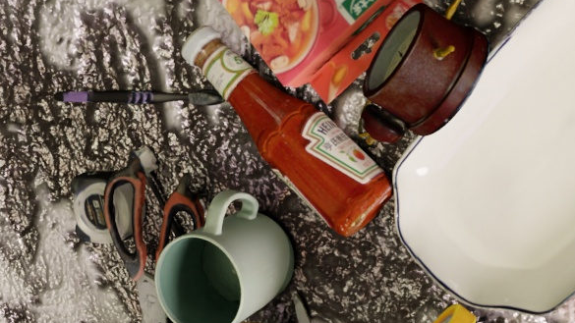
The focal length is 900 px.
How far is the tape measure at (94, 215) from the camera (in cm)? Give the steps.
Edges: (104, 171), (104, 244)
Actual size across the view ≈ 6.8 cm
Size in pixels = 244 − 171 = 73 px
Depth = focal length × actual size / size in pixels = 900 × 6.8 / 73 = 83.8 cm
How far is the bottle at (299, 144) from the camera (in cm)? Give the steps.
Edges: (191, 33), (375, 216)
Actual size across the view ≈ 20.7 cm
Size in pixels = √((375 − 191)² + (216 − 33)²) = 260 px
Depth = focal length × actual size / size in pixels = 900 × 20.7 / 260 = 71.7 cm
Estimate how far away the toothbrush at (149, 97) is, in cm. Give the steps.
Edges: (53, 97), (222, 97)
Actual size across the view ≈ 15.1 cm
Size in pixels = 222 − 53 = 169 px
Depth = focal length × actual size / size in pixels = 900 × 15.1 / 169 = 80.4 cm
